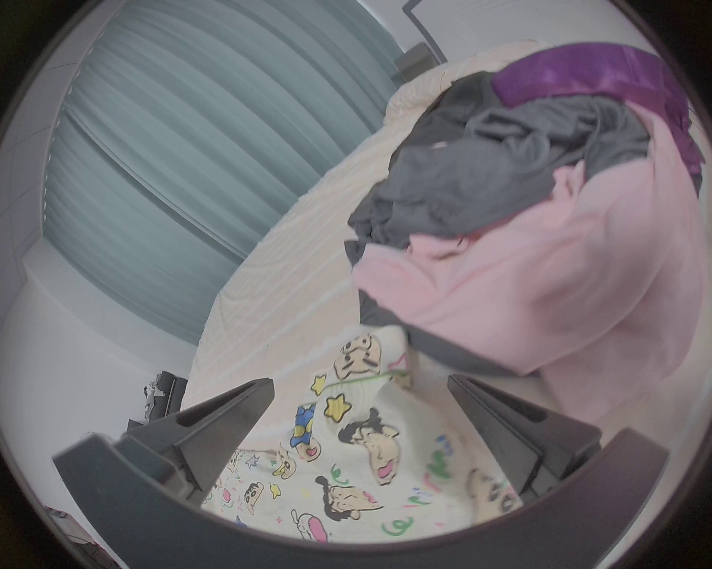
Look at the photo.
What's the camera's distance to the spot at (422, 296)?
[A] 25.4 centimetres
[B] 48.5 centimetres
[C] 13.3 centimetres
[C]
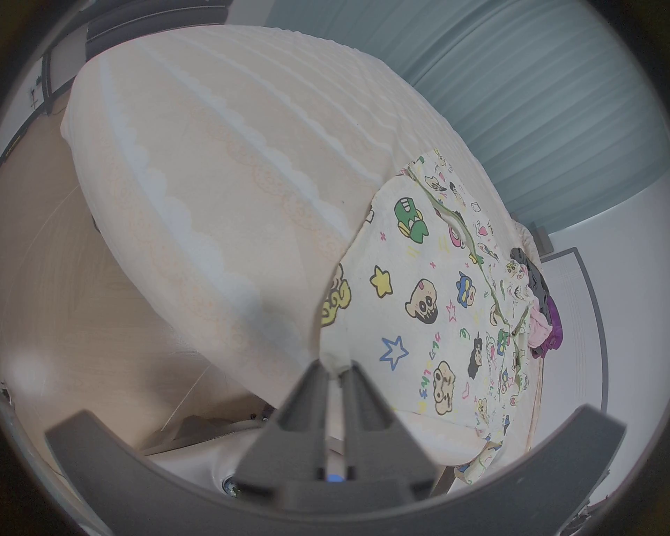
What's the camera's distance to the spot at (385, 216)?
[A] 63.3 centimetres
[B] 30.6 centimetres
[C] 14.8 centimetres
[C]
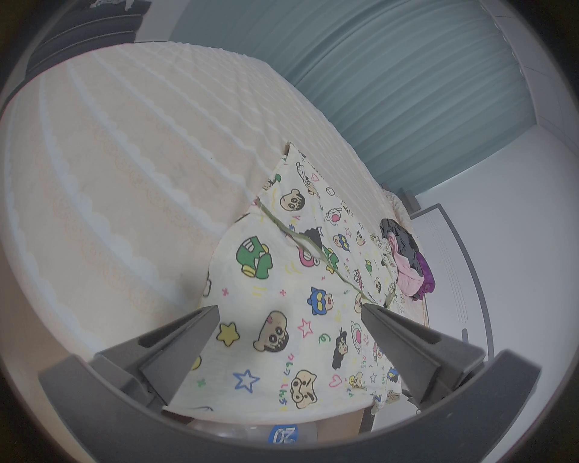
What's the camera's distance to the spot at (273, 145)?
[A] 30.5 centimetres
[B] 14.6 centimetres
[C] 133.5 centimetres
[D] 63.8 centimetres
[A]
